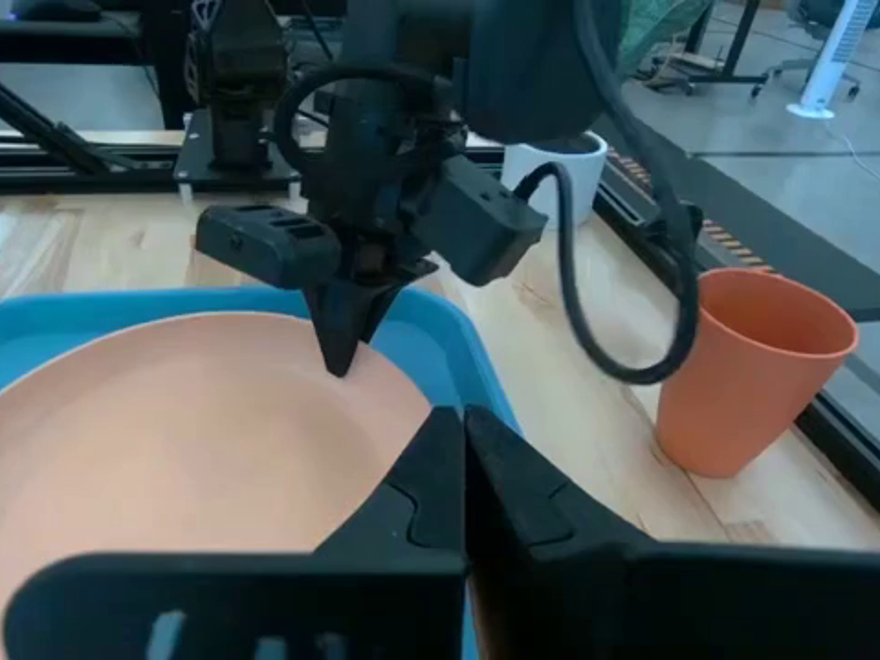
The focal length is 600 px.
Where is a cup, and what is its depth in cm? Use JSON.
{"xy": [747, 351], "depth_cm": 28.5}
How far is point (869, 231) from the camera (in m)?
2.654
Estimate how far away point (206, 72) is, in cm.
53.4
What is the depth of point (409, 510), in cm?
6.7
